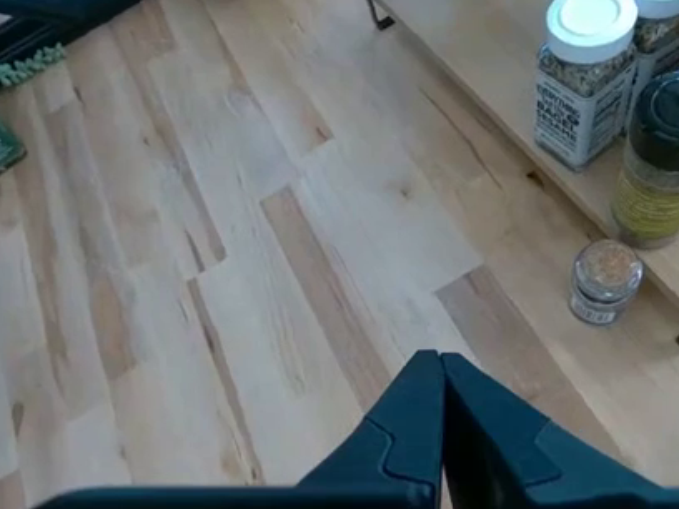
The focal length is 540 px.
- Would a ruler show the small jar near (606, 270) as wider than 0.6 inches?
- Yes
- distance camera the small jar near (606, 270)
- 12.6 inches
